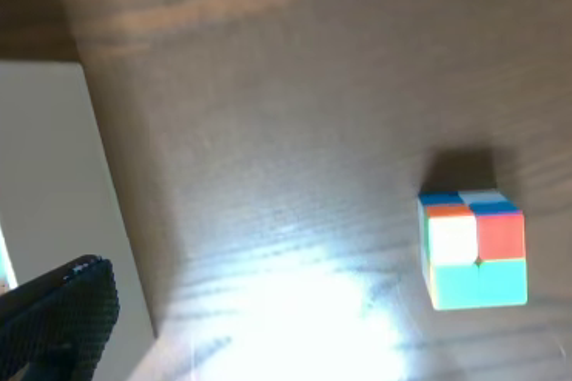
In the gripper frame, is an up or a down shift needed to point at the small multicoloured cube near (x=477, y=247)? down
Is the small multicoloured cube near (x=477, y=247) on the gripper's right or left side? right
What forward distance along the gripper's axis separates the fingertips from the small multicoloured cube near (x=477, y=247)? 138 mm
